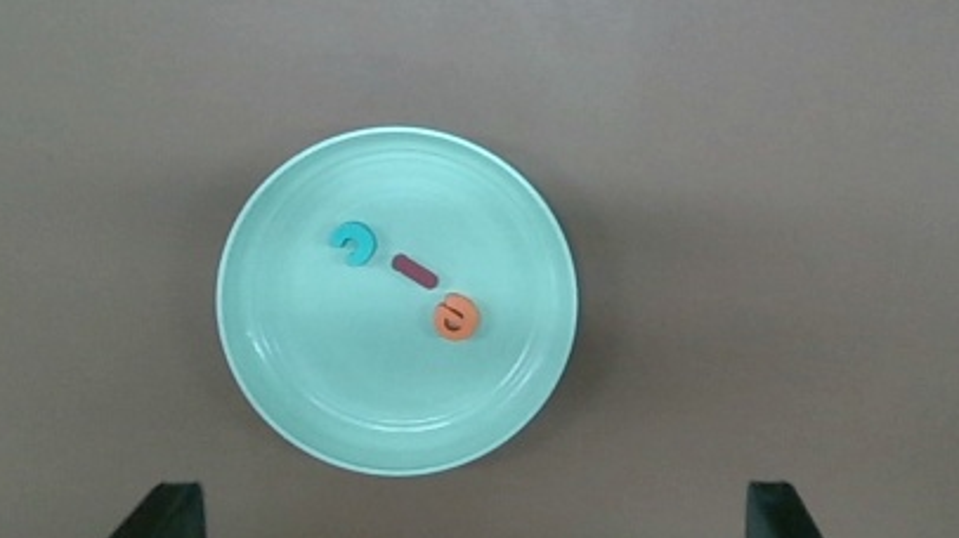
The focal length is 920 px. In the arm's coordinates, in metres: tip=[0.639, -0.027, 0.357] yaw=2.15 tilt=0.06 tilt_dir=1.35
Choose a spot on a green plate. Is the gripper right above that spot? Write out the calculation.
Green plate: pixel (336, 352)
Spot straight below the gripper: (490, 185)
Offset right in the picture ≈ -0.091 m
Offset up in the picture ≈ -0.096 m
Picture right, in the arm's axes = (cos(yaw), sin(yaw)) = (cos(2.15), sin(2.15)) = (-0.547, 0.837)
Picture up, in the arm's axes = (-sin(yaw), cos(yaw)) = (-0.837, -0.547)
Move = offset right × picture right + offset up × picture up = -0.091 × (-0.547, 0.837) + (-0.096) × (-0.837, -0.547) = (0.130, -0.024) m
New position = tip + move = (0.639, -0.027) + (0.130, -0.024) = (0.769, -0.051) m
Length of the move = √(0.130² + (-0.024)²) = 0.132 m
Lined up (within 0.02 m)? 0.132 ≥ 0.02, so no
